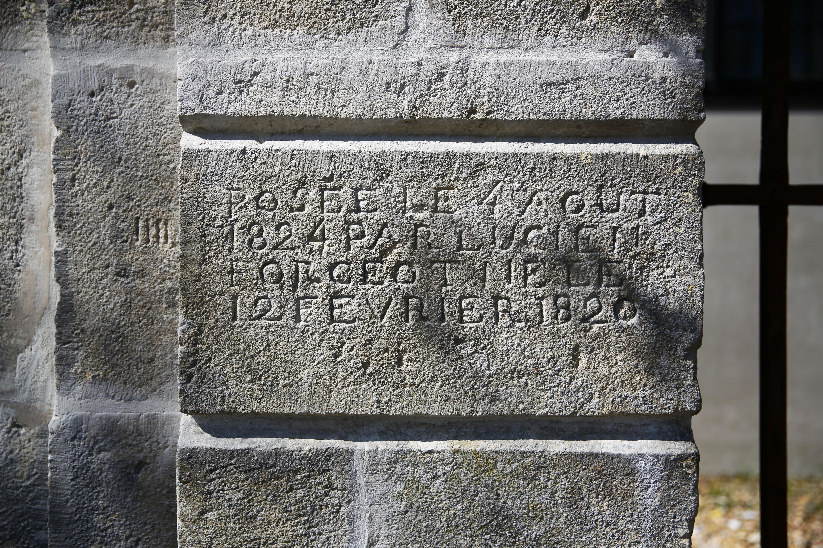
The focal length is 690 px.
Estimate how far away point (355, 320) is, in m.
0.79
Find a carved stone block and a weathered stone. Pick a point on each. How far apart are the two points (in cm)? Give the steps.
Carved stone block: pixel (439, 276), depth ~ 79.1 cm
Weathered stone: pixel (443, 97), depth ~ 78.7 cm
Gap across the image ~ 20.6 cm
Depth gap = 79.1 - 78.7 = 0.4 cm
Distance = sqrt(gap across the image**2 + depth gap**2) = sqrt(20.6**2 + 0.4**2) = 20.6 cm
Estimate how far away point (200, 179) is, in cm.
78.6
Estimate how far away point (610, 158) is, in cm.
79.0
